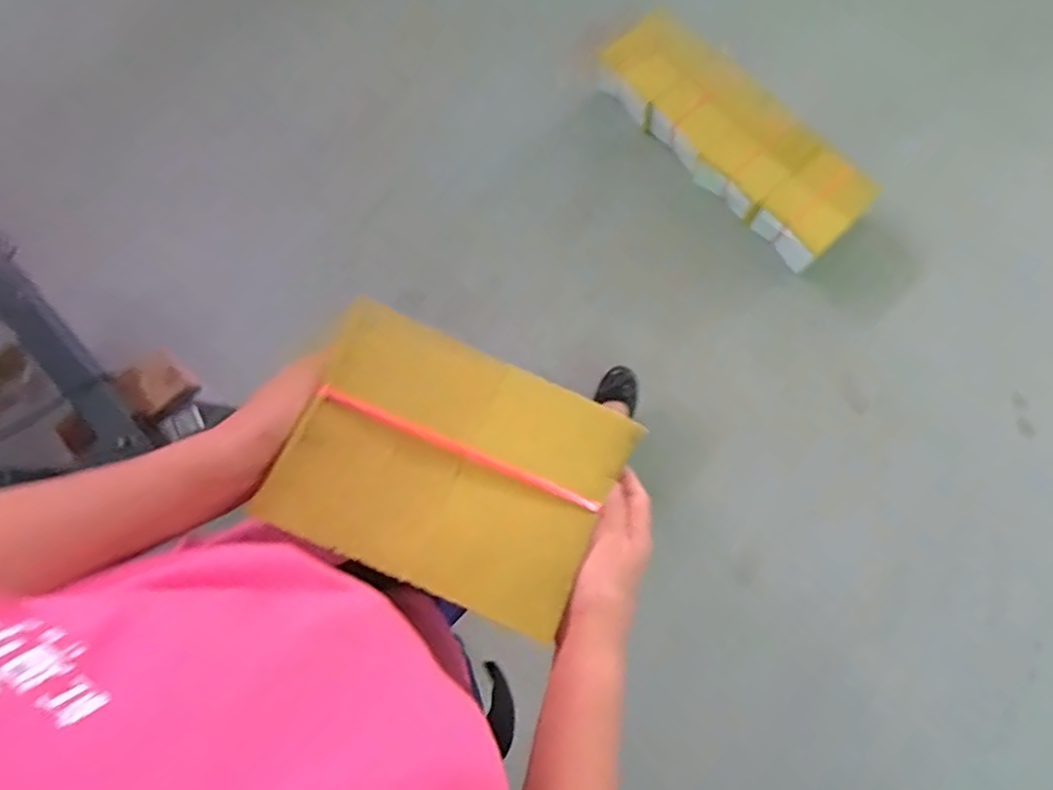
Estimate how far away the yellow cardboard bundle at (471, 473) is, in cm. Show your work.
Endpoints: (297, 419), (587, 548)
Actual size ≈ 22.1 cm
Size in the image = √((587 - 297)² + (548 - 419)²) = 317 px
Focal length ≈ 600 px
Distance = focal length · actual size / size in the image = 600 · 22.1 / 317 = 41.8 cm
